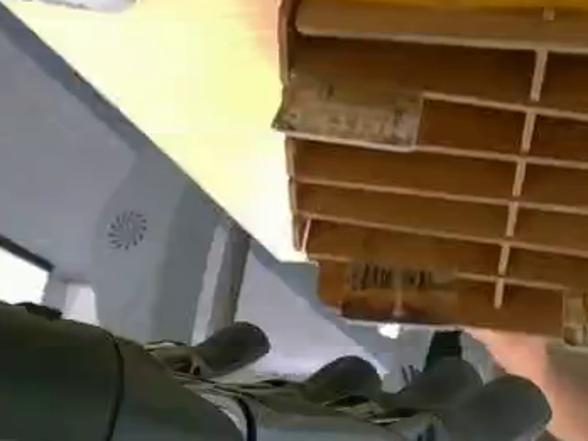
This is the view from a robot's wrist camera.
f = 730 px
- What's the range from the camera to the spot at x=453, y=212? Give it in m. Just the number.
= 0.348
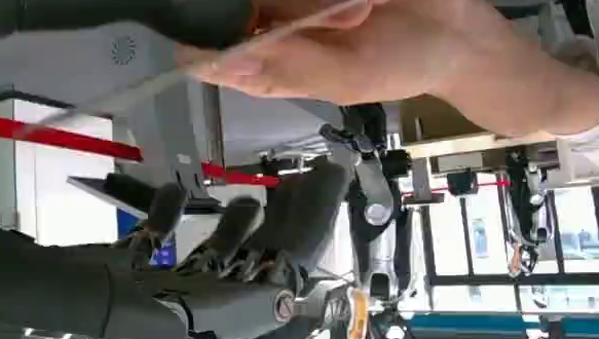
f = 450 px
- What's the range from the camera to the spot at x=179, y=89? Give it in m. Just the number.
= 1.400
